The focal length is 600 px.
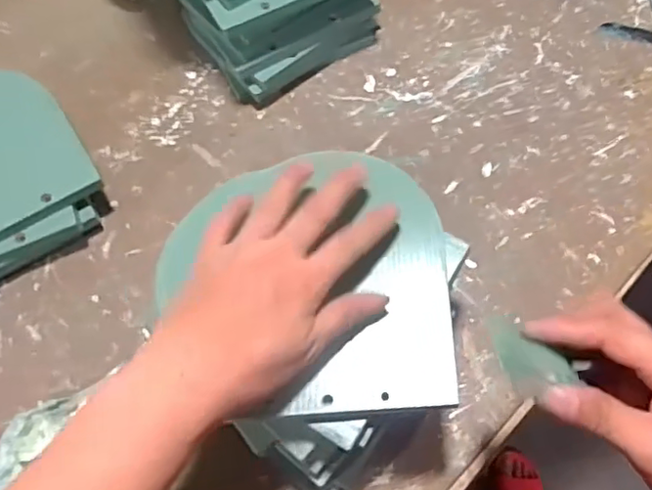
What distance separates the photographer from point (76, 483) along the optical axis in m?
0.255

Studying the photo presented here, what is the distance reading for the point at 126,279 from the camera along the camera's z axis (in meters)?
0.524

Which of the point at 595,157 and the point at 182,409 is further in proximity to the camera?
the point at 595,157

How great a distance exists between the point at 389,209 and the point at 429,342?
0.084 metres

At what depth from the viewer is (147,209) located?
0.551 metres

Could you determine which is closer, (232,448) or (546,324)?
(546,324)

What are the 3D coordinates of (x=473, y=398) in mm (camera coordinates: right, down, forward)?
(110, 113, 433)

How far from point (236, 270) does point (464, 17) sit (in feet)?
1.343

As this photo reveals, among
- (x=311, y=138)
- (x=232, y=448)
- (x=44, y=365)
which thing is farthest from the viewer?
(x=311, y=138)

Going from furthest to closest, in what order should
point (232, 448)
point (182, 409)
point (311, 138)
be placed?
1. point (311, 138)
2. point (232, 448)
3. point (182, 409)

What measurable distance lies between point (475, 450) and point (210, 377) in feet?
0.740

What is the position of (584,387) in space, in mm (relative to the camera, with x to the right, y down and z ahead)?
(128, 71, 283)

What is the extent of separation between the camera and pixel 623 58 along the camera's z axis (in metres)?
0.559

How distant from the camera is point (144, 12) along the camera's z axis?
650 mm

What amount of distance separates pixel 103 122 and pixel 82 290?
168 mm

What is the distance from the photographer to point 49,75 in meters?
0.626

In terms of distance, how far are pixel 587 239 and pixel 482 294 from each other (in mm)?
106

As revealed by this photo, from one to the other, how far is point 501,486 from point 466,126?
0.921 meters

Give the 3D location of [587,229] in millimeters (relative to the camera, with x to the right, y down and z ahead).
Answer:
(226, -13, 486)

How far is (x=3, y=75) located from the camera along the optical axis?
1.655 ft

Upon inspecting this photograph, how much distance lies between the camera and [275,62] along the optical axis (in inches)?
21.82

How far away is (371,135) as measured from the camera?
54.9 cm

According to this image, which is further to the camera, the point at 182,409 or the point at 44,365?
the point at 44,365
